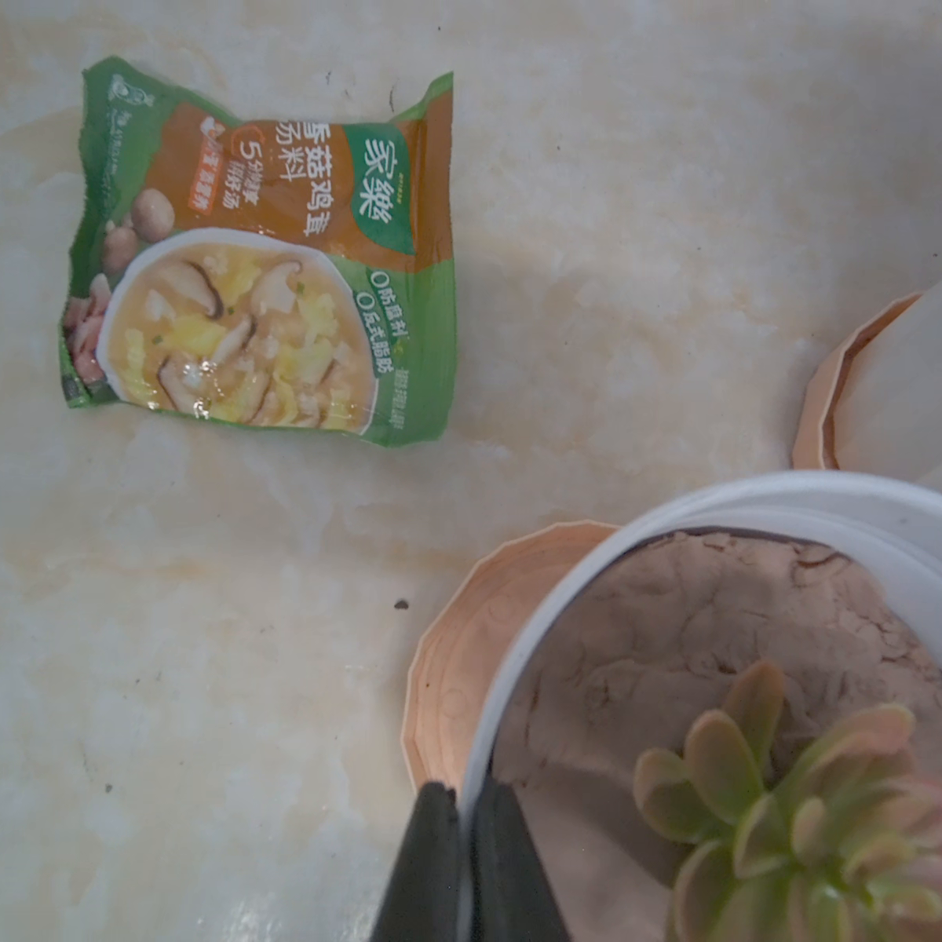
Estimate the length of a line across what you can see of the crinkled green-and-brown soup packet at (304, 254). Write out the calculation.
Actual size ≈ 13.9 cm
Opposite edges: (73, 242), (453, 262)
Size in the image = √((453 − 73)² + (262 − 242)²) = 381 px
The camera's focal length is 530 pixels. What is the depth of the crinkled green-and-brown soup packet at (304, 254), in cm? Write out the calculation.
Distance = focal length × actual size ÷ size in the image = 530 × 13.9 ÷ 381 = 19.3 cm
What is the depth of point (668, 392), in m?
0.22
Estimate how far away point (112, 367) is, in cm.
19.0
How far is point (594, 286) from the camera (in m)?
0.23
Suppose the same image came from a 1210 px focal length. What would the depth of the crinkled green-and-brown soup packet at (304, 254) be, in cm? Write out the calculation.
Distance = focal length × actual size ÷ size in the image = 1210 × 13.9 ÷ 381 = 44.1 cm
